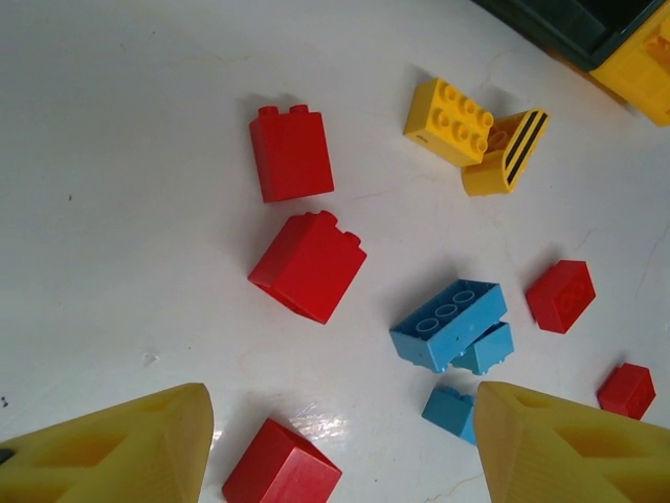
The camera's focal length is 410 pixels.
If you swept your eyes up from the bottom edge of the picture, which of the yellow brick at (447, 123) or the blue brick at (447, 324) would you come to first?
The blue brick.

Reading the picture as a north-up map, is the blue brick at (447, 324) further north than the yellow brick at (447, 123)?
No.

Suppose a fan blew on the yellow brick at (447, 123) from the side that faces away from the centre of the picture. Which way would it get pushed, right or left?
Left.

